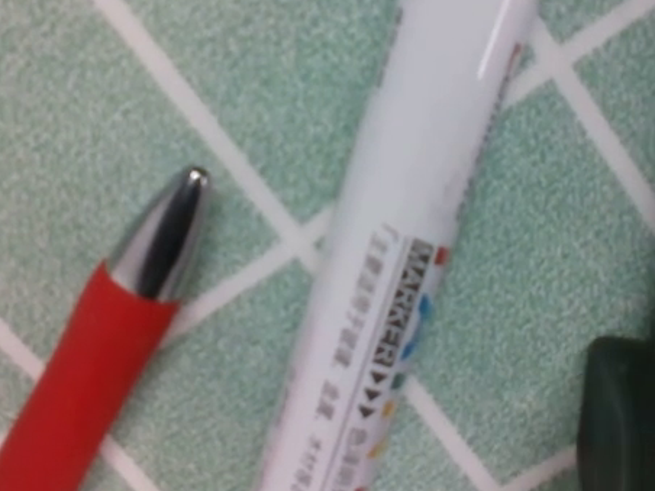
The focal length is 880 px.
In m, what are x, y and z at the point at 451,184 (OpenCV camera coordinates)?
(0.014, -0.007, 0.098)

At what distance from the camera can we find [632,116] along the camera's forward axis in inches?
4.09

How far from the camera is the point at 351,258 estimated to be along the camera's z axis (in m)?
0.101

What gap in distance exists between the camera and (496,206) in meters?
0.108

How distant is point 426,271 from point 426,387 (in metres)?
0.022

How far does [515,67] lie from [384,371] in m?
0.039

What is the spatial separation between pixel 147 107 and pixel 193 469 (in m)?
0.050

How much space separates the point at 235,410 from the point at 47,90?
0.047 metres

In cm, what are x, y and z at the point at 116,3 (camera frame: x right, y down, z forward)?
(-2.4, -2.8, 10.2)

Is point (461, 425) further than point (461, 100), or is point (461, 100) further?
point (461, 425)

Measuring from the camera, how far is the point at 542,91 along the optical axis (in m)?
0.103

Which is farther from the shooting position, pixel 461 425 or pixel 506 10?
pixel 461 425

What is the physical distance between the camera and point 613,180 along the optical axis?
106mm

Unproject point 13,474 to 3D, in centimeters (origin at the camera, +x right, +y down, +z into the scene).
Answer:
(-3.9, 2.8, 11.3)

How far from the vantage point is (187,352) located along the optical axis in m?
0.116

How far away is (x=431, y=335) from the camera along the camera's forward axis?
0.115 meters

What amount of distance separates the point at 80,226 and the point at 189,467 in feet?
0.119

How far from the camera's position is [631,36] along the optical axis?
0.331 feet

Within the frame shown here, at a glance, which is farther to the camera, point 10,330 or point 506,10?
point 10,330

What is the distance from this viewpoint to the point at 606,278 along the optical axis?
0.111 meters
